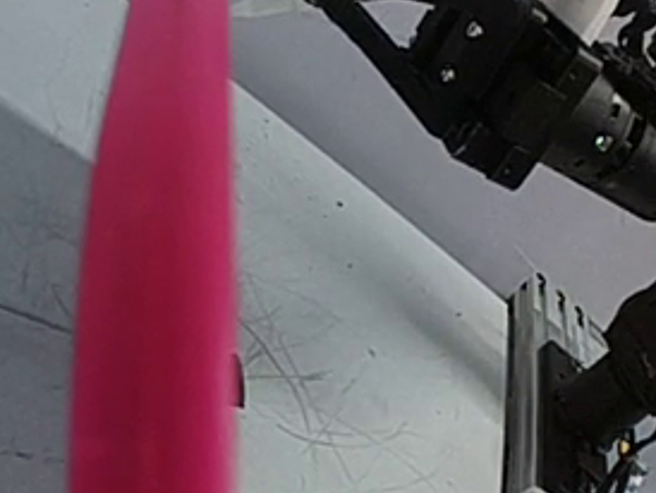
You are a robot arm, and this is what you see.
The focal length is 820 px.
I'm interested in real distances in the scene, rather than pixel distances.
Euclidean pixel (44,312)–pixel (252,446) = 0.133 m
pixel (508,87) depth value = 0.312 m
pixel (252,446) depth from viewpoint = 0.432 m
